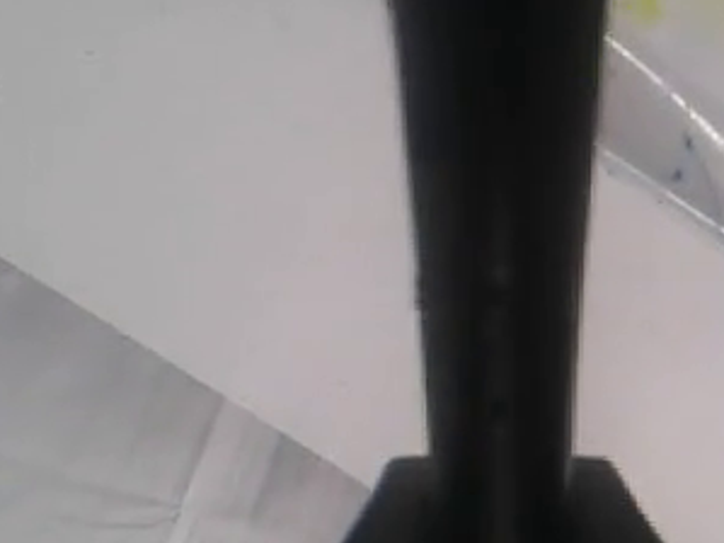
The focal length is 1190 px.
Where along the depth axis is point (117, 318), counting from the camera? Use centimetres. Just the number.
55.9

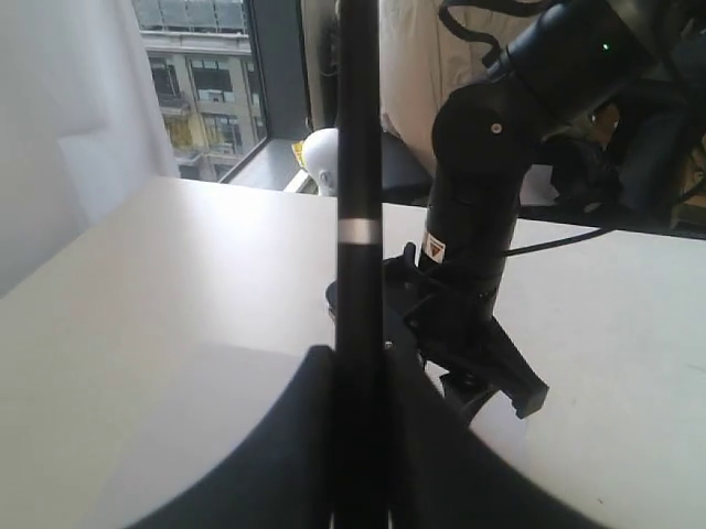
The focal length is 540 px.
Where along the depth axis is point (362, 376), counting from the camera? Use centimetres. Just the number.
10.4

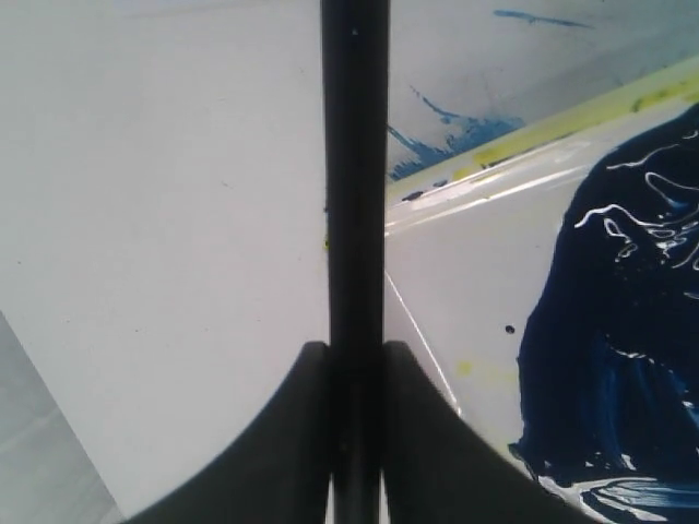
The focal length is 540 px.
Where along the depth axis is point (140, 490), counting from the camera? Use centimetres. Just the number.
48.9

